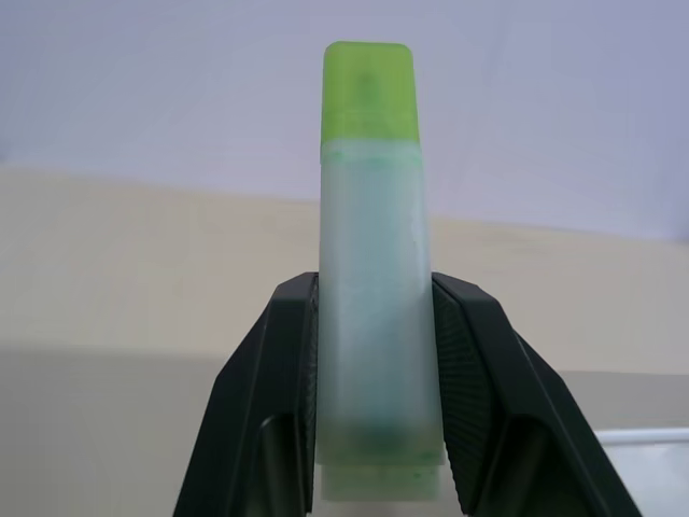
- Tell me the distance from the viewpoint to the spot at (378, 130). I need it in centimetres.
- 9.8 cm.
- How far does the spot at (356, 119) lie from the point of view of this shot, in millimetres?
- 98 mm.
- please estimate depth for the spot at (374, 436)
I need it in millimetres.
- 76 mm.
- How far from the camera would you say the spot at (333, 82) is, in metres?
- 0.103 m.
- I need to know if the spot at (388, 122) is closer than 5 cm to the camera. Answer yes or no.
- No.
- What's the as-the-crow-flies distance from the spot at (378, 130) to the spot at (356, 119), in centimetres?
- 0.6 cm.
